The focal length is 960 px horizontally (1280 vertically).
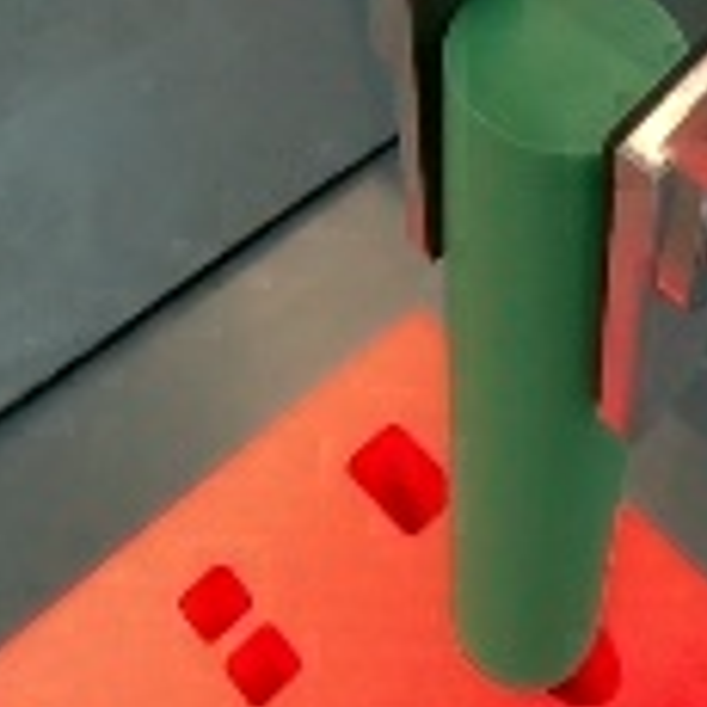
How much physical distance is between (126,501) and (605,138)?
308mm

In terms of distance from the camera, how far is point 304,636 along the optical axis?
0.968 ft

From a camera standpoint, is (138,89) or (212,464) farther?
(138,89)

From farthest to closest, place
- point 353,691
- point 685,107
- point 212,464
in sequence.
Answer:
point 212,464
point 353,691
point 685,107

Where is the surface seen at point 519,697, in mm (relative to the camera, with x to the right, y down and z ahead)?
(49, 77, 276)

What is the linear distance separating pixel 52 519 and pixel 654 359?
31.4 cm

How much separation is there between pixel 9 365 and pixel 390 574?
198 mm

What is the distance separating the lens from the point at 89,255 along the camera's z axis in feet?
1.452

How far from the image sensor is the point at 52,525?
38.9 centimetres

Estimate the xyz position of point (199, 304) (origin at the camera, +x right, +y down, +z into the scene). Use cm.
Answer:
(-6.8, -1.6, 45.4)

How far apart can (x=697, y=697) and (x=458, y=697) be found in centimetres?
7.2

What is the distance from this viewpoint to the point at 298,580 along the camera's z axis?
0.307m

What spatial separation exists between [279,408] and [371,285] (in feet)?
0.227

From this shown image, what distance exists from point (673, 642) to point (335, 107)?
0.953 ft

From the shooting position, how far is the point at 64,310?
1.426 feet

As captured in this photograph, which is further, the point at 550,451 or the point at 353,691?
the point at 353,691

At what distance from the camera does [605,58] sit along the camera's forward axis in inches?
4.93

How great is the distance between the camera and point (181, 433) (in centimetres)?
41.1

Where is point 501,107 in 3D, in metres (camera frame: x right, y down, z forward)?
(0.019, -0.023, 0.121)

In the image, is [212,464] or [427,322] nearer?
[427,322]

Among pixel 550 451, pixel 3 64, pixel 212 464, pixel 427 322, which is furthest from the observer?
pixel 3 64

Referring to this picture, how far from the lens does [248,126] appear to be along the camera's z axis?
481 mm

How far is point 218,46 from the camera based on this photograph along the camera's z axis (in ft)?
1.580
